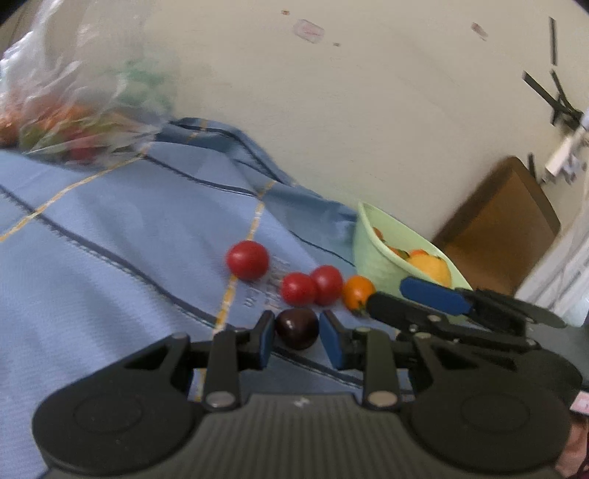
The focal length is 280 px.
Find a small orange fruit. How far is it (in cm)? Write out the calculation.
Position in the image: (358, 292)
Edges: (346, 307), (366, 278)
Size in the image = sqrt((366 - 346)^2 + (307 - 278)^2) = 35 px
Physical size: about 3.0 cm
Distance from the camera = focal length * physical size / size in the image = 280 * 3.0 / 35 = 24.0 cm
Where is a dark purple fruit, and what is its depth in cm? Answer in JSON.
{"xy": [297, 328], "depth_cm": 14.8}
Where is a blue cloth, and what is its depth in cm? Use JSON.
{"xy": [110, 239], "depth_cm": 14.9}
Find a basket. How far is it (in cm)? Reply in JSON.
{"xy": [372, 254], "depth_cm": 25.9}
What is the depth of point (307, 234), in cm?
31.4
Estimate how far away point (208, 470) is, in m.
0.036
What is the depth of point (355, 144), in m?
0.356
